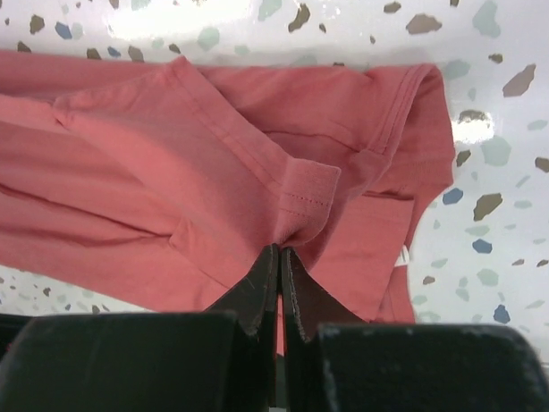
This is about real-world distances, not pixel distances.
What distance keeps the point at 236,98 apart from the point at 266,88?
0.023 m

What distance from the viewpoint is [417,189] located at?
0.263m

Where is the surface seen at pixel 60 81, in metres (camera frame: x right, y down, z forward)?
(-0.176, -0.102, 0.292)

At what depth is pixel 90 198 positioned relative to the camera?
0.370 metres

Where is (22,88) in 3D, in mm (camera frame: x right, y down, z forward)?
(-213, -99, 301)

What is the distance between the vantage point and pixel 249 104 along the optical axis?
0.256 meters

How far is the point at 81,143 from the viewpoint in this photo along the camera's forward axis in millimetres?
340

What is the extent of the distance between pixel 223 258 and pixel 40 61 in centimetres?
23.3

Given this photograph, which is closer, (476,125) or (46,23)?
(476,125)

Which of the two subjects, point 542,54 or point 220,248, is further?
point 220,248

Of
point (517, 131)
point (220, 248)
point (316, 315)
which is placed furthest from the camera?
point (220, 248)

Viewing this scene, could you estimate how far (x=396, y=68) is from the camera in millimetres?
227

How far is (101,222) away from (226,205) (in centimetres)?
24.1

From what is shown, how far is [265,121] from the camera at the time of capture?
263 mm

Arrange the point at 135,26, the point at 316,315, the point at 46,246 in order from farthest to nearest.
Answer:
the point at 46,246 → the point at 135,26 → the point at 316,315

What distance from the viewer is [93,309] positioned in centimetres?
45.9

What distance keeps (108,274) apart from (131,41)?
256 millimetres

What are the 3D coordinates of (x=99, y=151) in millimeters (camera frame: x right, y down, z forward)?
(-167, -52, 338)

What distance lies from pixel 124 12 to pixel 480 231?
1.063ft

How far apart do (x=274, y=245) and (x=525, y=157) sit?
8.08 inches

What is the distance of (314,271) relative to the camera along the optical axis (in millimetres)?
312

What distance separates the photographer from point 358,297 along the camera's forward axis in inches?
12.25

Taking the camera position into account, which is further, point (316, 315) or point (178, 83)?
point (178, 83)
